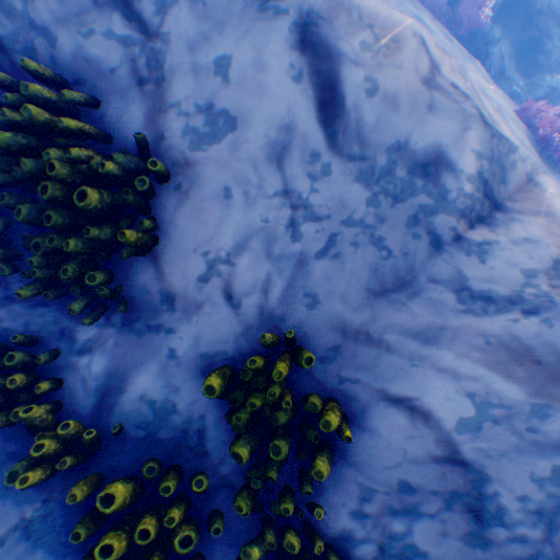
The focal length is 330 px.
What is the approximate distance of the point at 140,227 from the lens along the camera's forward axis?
3223 mm

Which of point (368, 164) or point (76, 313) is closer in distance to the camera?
point (368, 164)

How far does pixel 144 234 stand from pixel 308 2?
259cm

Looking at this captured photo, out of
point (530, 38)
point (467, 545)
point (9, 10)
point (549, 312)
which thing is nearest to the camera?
point (467, 545)

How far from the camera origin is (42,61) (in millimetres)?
3404

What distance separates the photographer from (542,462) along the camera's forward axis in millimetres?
2462

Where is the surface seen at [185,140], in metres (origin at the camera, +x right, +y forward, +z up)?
(-0.88, 3.35, 1.31)

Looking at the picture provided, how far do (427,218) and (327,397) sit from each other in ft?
6.54

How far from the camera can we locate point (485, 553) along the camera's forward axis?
95.5 inches

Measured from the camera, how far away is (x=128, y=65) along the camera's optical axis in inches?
132

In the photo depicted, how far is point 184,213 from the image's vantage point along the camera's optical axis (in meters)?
3.36

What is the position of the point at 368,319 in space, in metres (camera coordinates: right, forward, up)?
(0.85, 3.10, -0.38)

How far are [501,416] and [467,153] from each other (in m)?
2.49

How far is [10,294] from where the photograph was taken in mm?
3784

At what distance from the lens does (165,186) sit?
3.42m

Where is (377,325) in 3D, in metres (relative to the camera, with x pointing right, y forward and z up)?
(0.92, 3.08, -0.43)

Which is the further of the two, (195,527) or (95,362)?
(95,362)

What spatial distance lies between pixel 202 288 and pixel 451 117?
296 centimetres

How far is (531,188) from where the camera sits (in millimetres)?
3602

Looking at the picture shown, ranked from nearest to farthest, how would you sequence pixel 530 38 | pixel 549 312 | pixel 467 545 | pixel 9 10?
1. pixel 467 545
2. pixel 549 312
3. pixel 9 10
4. pixel 530 38

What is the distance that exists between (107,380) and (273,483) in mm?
1994

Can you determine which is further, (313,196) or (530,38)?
(530,38)

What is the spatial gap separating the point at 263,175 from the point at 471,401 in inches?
108
